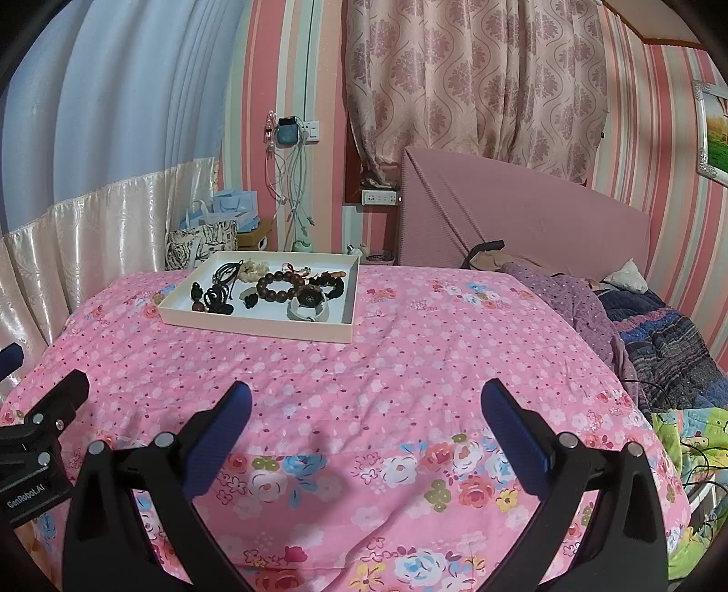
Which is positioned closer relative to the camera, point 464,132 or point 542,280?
point 542,280

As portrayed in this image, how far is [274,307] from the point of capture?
0.453 m

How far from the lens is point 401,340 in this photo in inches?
15.48

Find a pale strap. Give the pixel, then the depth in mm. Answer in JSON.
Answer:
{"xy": [310, 304], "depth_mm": 453}

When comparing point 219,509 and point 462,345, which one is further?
point 462,345

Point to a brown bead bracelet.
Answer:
(276, 283)

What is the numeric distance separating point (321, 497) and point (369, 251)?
108.5cm

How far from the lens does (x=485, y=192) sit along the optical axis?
3.493ft

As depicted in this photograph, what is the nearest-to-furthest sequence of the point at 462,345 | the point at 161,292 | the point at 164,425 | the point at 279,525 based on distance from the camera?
the point at 279,525, the point at 164,425, the point at 462,345, the point at 161,292

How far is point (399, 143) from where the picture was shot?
103.3 cm

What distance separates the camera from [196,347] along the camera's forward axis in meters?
0.352

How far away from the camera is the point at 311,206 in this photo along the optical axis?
1.140 metres

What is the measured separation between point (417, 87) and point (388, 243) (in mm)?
710

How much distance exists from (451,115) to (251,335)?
3.704ft

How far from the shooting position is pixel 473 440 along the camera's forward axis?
0.251 meters

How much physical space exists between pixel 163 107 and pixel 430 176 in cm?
96.5

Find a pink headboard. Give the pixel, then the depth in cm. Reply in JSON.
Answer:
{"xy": [523, 219], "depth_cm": 111.5}

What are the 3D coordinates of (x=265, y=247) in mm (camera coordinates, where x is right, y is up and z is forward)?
(-417, 215, 1122)

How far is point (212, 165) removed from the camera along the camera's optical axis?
976 millimetres

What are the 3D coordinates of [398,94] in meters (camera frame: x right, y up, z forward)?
(0.133, 0.806, 0.886)
